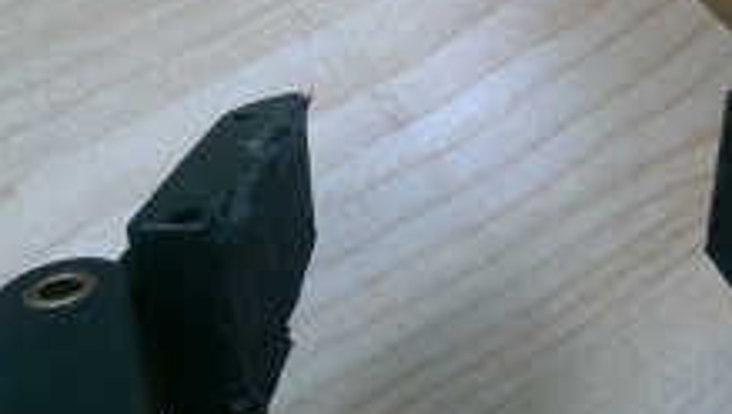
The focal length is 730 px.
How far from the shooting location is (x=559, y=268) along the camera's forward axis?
13.3 cm

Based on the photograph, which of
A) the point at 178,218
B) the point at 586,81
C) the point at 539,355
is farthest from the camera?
the point at 586,81

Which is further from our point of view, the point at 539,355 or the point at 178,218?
the point at 539,355

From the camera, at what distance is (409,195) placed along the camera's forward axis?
0.141 meters

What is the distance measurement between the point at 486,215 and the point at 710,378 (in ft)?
0.164

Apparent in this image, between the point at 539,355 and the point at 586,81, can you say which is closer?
the point at 539,355

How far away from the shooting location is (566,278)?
0.435 feet

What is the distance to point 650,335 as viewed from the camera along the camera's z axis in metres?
0.127

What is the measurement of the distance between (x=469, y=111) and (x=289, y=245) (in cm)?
6.5

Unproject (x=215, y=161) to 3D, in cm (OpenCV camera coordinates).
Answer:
(-1.7, -0.5, 8.7)

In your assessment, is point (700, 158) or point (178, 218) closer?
point (178, 218)

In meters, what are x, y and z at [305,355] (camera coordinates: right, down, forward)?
(-0.010, 0.026, 0.131)

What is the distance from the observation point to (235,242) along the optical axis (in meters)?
0.078

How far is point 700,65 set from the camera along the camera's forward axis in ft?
0.487

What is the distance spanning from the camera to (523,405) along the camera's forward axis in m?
0.125

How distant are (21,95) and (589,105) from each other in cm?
11.6

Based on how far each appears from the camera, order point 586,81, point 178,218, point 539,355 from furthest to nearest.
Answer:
1. point 586,81
2. point 539,355
3. point 178,218

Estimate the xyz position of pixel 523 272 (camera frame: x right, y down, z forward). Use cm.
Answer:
(2.9, 1.2, 13.4)

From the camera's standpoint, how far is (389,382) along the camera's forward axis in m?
0.128

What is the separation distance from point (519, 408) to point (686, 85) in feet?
0.253

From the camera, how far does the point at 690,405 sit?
0.122 metres

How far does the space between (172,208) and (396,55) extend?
8.7cm
